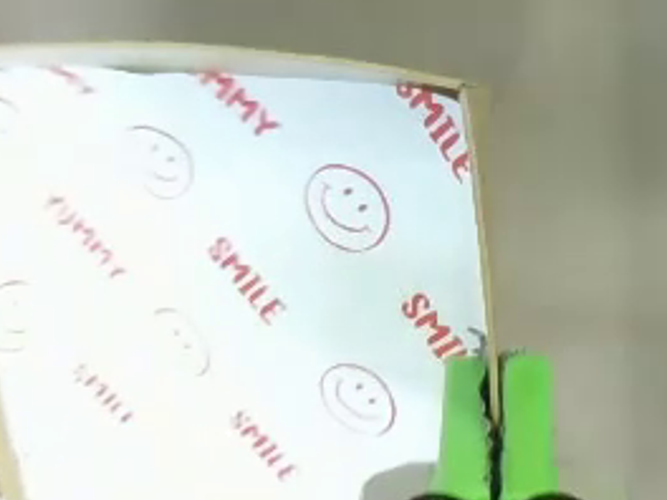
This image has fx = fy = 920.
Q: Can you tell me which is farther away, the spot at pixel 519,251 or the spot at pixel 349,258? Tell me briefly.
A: The spot at pixel 519,251 is further.
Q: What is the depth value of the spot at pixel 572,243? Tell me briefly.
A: About 28 cm.
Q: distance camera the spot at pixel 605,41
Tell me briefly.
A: 25 cm from the camera.
